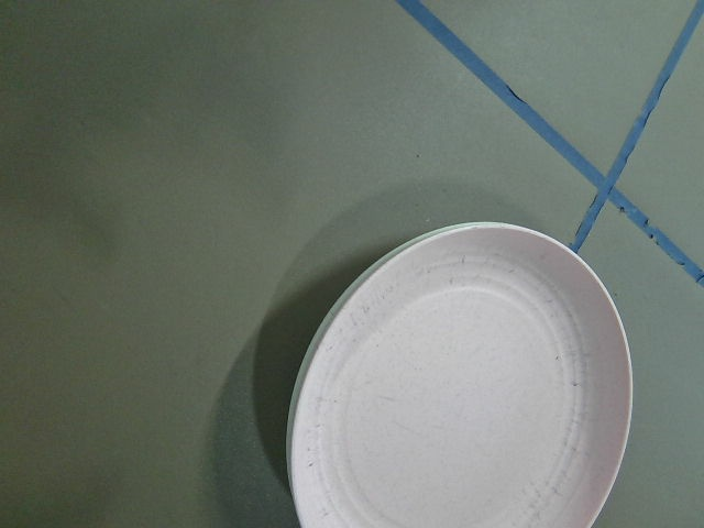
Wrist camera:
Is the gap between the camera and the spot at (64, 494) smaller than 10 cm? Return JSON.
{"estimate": false}
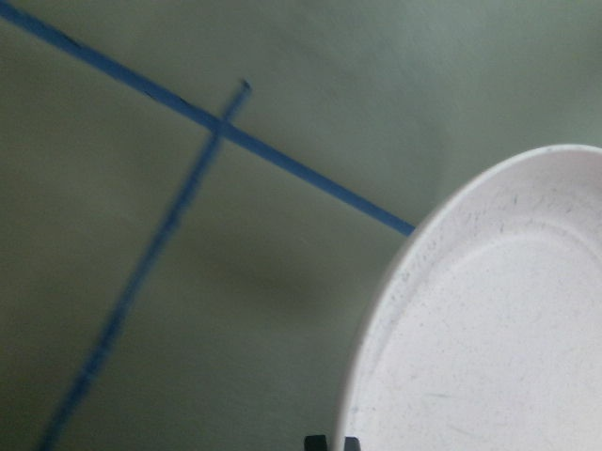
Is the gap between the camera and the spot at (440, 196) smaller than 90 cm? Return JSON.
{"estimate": true}
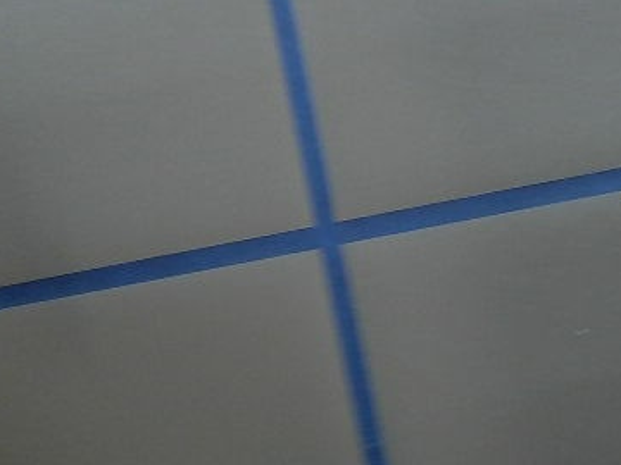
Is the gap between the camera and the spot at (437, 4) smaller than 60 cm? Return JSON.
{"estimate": true}
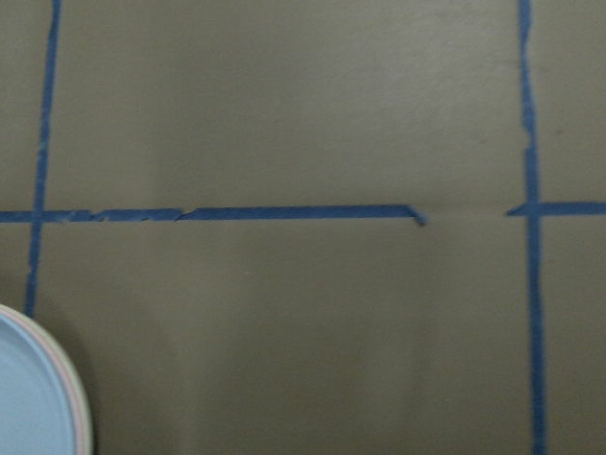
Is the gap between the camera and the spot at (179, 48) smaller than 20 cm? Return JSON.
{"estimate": false}
